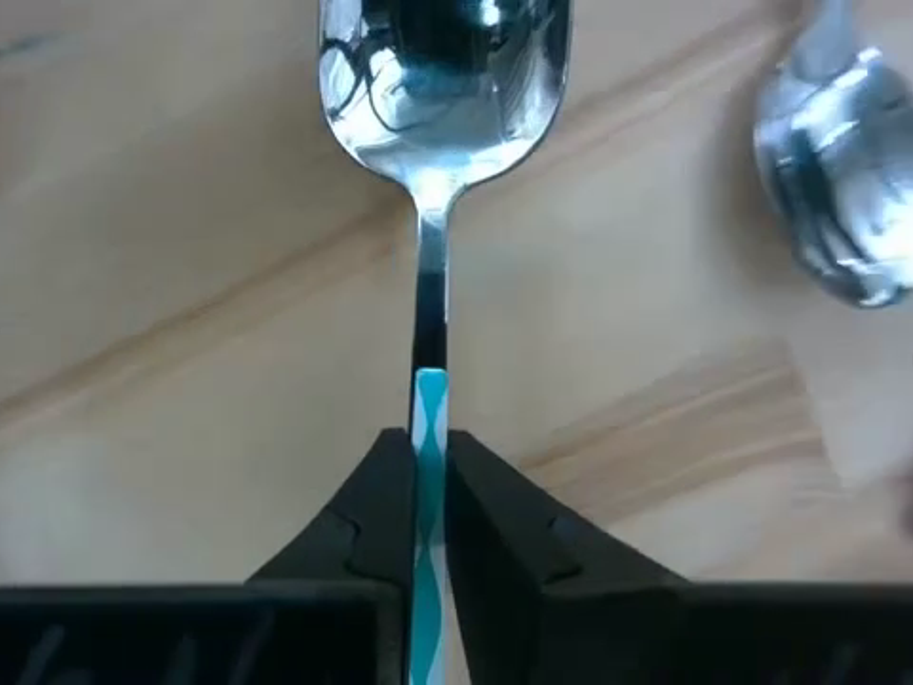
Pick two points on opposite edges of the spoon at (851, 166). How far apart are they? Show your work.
Real span ~ 4.9 cm
Edges: (796, 44), (908, 292)
Span in pixels = sqrt((908 - 796)**2 + (292 - 44)**2) = 272 px
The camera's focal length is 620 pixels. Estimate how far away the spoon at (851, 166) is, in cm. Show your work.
Distance = focal length * real span / span in pixels = 620 * 4.9 / 272 = 11.2 cm
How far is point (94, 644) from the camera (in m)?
0.04
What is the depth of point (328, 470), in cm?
12.0
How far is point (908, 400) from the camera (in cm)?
13.1
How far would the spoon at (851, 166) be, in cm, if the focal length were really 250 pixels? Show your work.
Distance = focal length * real span / span in pixels = 250 * 4.9 / 272 = 4.5 cm
